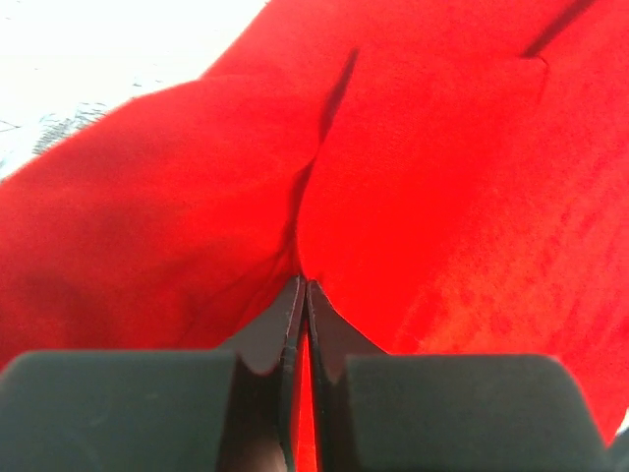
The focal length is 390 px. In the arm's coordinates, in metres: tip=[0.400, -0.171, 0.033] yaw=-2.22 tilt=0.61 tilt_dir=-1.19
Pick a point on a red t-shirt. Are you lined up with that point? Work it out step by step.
Red t-shirt: pixel (442, 177)
Where the gripper would land if lowered vertically: (298, 279)
Error right in the image ≈ 0.067 m
Error up in the image ≈ 0.036 m
Image right, in the arm's axes = (cos(yaw), sin(yaw)) = (cos(-2.22), sin(-2.22)) = (-0.605, -0.797)
Image up, in the arm's axes = (-sin(yaw), cos(yaw)) = (0.797, -0.605)
Move = error right × image right + error up × image up = 0.067 × (-0.605, -0.797) + 0.036 × (0.797, -0.605) = (-0.012, -0.075) m
Goal = tip + move = (0.400, -0.171) + (-0.012, -0.075) = (0.388, -0.246) m
Length of the move = √((-0.012)² + (-0.075)²) = 0.076 m
Lined up (within 0.02 m)? 0.076 ≥ 0.02, so no
